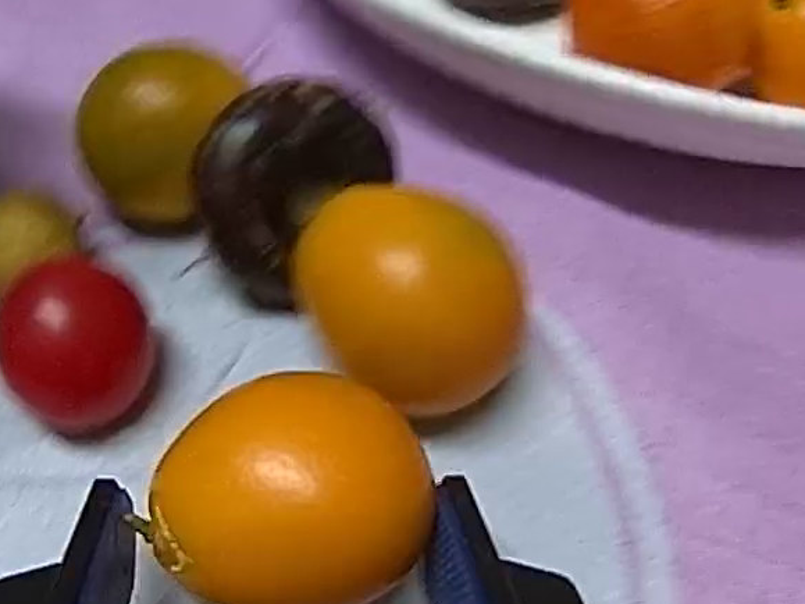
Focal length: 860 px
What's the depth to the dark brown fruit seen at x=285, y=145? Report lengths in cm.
About 15.6 cm from the camera.

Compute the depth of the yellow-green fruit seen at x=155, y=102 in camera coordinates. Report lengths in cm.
About 16.8 cm.

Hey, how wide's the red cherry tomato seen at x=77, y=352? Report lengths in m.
Just about 0.030 m.

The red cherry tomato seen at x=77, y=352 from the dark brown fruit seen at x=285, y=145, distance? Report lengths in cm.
5.3 cm or so.

